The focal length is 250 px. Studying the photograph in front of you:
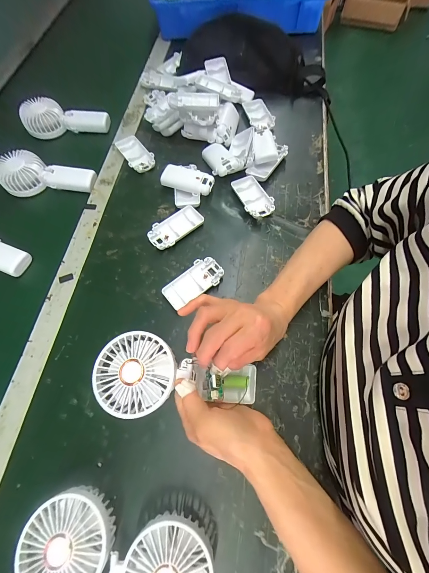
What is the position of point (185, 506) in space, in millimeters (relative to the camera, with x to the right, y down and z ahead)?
(-34, 253, 289)

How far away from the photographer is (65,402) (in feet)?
1.10

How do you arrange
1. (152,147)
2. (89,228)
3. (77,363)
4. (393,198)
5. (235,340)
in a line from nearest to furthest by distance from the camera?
(235,340) → (393,198) → (77,363) → (89,228) → (152,147)

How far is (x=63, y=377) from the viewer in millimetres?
348

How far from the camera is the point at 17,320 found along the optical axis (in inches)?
23.20

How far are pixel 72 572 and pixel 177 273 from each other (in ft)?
1.14

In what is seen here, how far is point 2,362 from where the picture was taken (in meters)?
0.56

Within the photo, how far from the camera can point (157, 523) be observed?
252 mm

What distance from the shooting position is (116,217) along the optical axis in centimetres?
45.7

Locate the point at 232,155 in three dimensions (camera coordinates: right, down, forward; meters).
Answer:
(0.034, -0.247, 0.474)

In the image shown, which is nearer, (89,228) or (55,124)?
(89,228)

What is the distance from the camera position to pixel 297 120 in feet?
2.02

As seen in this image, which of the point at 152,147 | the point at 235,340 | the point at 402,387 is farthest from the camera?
the point at 152,147

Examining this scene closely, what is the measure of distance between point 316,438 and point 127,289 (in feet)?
1.08

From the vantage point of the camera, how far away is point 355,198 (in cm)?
32.7

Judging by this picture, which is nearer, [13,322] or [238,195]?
[238,195]

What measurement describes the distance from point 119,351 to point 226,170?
352mm

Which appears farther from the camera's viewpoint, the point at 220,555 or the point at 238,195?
the point at 238,195

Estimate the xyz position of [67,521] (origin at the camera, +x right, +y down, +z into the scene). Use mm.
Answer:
(-149, 238, 254)

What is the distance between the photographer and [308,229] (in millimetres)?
421

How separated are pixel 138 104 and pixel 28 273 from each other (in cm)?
47.7

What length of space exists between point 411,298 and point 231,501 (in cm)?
29.1

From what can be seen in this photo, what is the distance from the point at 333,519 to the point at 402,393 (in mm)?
140
